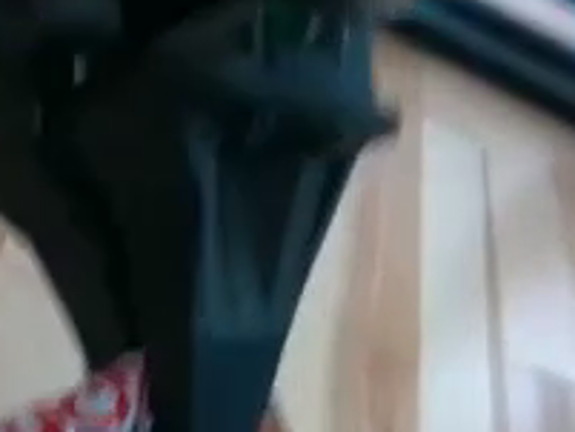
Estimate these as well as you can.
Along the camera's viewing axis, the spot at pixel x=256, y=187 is 153 mm out.
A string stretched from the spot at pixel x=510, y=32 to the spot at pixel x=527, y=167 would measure 111 mm.
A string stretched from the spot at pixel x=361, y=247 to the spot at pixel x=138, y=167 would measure 307 mm.
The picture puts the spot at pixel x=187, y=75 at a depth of 135 mm.
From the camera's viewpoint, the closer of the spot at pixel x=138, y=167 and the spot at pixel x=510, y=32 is the spot at pixel x=138, y=167.
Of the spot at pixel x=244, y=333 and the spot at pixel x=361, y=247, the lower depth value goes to the spot at pixel x=244, y=333.
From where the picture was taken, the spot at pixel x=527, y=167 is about 579 mm away.
